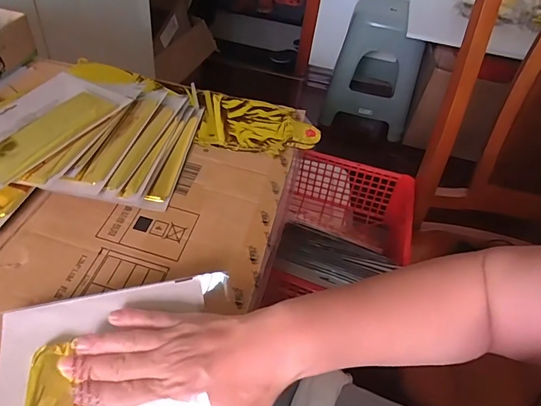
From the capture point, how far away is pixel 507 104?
2.859 ft

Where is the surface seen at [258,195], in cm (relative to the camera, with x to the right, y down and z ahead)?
(-1.5, -1.1, 49.3)

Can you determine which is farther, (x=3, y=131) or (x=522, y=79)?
(x=522, y=79)

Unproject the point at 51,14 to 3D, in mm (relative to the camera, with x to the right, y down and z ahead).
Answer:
(-741, -640, 1297)

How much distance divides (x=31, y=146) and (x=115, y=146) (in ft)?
0.320

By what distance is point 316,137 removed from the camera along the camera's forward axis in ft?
1.912

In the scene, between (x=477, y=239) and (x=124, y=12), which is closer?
(x=477, y=239)

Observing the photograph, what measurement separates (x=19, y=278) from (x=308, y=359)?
269mm

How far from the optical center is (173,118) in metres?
0.526

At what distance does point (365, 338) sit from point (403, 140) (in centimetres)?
192.3

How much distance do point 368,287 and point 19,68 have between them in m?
0.619

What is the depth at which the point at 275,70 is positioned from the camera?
7.573ft

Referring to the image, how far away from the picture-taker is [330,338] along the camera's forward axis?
316 millimetres

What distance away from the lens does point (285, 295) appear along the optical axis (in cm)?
75.8

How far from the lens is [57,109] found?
1.637 ft

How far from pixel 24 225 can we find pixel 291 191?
2.353 ft

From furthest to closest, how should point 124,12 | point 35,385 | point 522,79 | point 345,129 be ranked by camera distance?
point 345,129 → point 124,12 → point 522,79 → point 35,385

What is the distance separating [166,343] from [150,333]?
17 mm

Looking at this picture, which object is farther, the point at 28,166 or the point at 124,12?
the point at 124,12

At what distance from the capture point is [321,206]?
1.042 metres

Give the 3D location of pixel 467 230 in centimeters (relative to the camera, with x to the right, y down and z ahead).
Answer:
(46.3, 6.0, 102.3)

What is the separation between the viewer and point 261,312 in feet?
1.069

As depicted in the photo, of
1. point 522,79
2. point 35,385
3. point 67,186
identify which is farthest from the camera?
point 522,79
